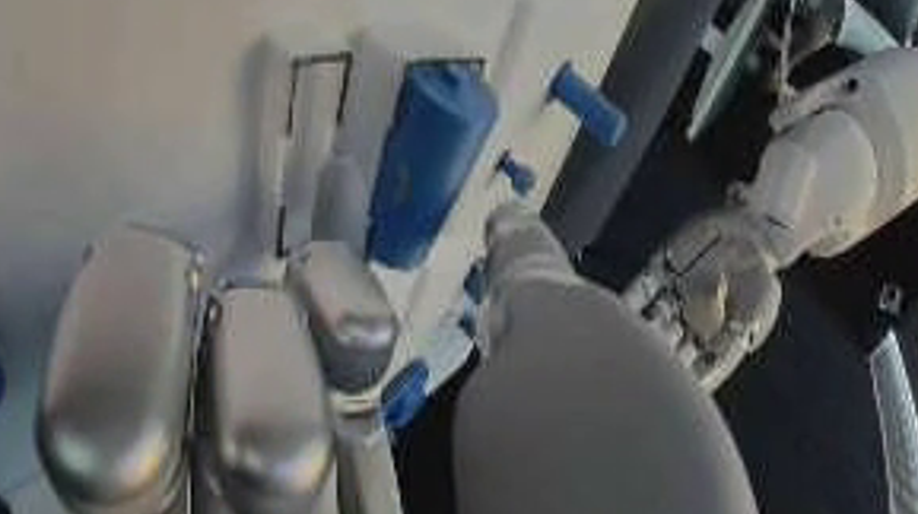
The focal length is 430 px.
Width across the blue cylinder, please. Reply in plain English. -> About 2.8 cm, judging by the image.
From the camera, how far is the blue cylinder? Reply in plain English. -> 13.1 cm from the camera.
